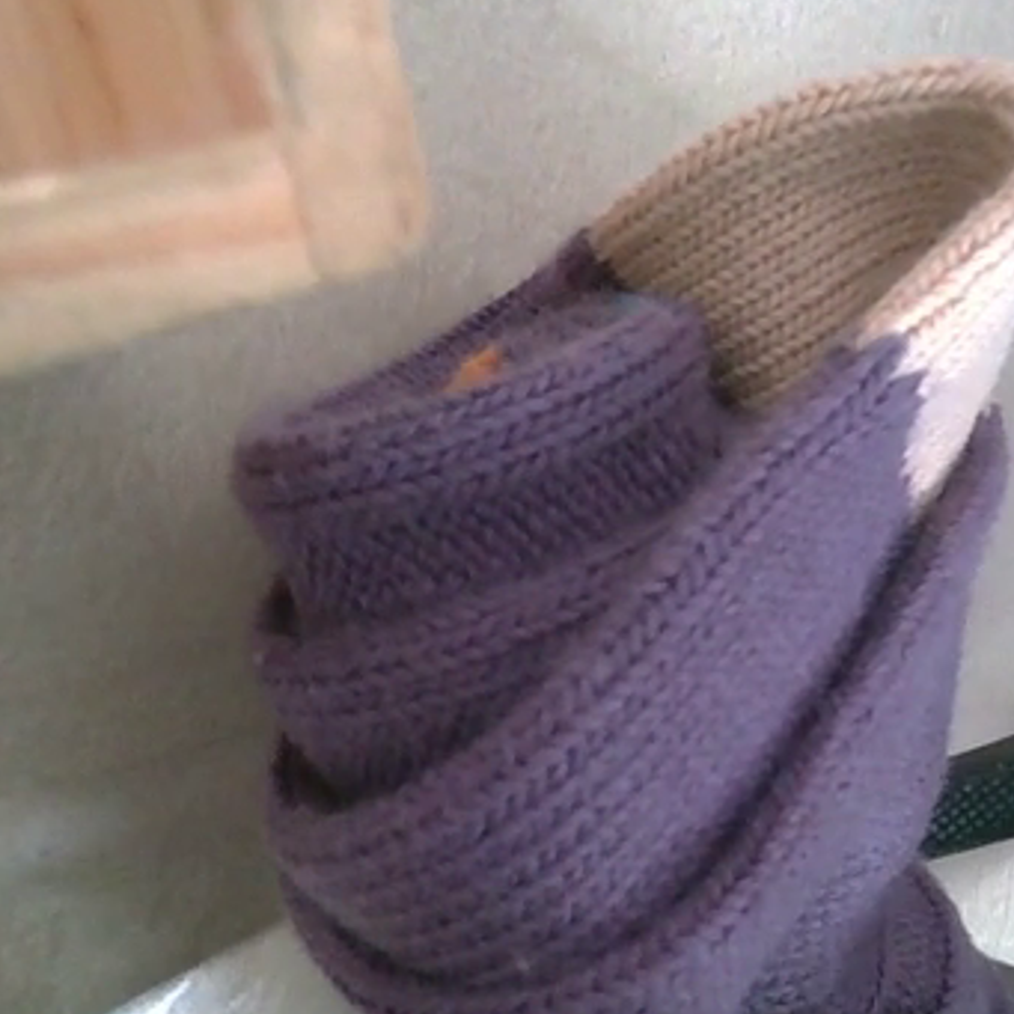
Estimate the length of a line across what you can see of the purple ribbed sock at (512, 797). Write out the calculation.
True span ≈ 4.6 cm
Endpoints: (272, 822), (943, 754)
Span in the image = √((943 − 272)² + (822 − 754)²) = 674 px
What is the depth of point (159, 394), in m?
0.092
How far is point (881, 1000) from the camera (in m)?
0.092
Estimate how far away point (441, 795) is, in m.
0.060
